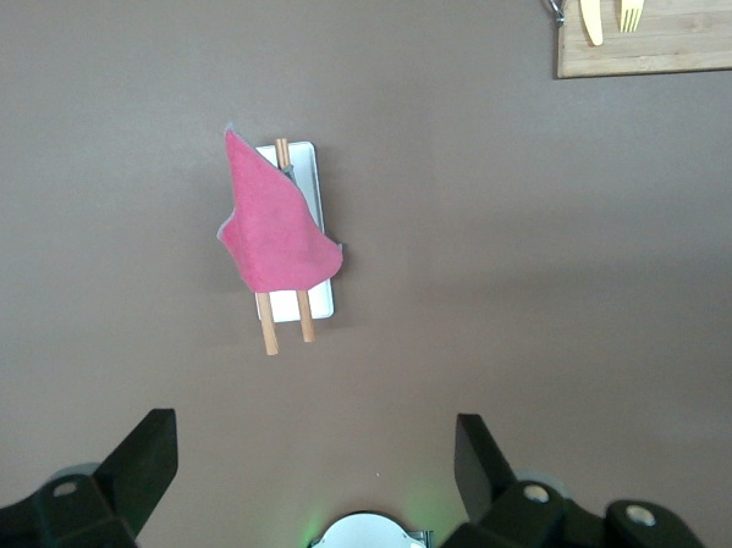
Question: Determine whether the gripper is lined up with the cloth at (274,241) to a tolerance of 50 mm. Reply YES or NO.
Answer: NO

